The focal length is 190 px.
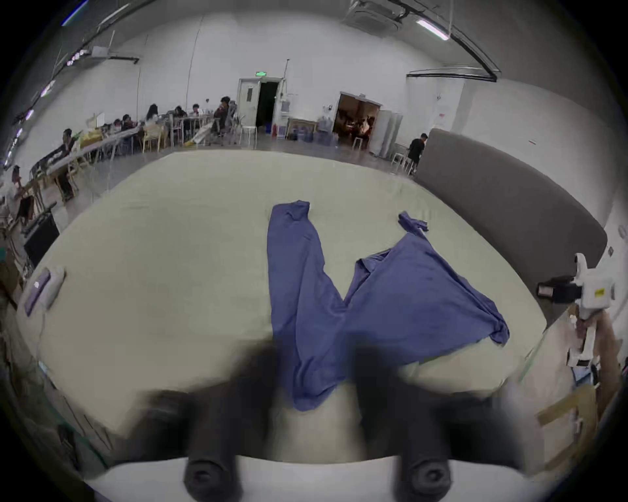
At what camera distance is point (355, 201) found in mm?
713

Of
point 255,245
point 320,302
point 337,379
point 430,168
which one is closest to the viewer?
point 337,379

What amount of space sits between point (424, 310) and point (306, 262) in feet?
0.857

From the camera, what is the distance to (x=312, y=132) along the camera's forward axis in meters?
5.378

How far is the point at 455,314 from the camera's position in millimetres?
320

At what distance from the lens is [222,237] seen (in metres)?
0.410

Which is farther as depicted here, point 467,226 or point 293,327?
point 467,226

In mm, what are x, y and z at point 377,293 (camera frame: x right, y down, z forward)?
(123, 81, 341)

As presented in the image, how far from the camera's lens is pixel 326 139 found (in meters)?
5.448

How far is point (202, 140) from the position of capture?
3340 mm

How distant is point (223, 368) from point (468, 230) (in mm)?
1134

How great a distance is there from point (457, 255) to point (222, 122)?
15.657 feet

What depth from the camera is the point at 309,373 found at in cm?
21.3

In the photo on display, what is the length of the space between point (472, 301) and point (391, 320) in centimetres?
27.2

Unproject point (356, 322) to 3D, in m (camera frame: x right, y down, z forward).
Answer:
(0.069, 0.116, 0.285)

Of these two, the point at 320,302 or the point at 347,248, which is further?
the point at 347,248

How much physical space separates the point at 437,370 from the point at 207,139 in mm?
5049

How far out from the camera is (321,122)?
18.167 feet

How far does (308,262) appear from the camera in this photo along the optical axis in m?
0.371

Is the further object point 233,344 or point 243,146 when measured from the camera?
point 243,146

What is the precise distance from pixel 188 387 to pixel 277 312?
0.180 meters

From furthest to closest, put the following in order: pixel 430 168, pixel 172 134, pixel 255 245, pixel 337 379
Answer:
pixel 172 134 > pixel 430 168 > pixel 255 245 > pixel 337 379

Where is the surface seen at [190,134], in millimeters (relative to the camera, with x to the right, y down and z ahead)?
(-3285, -3107, 3579)
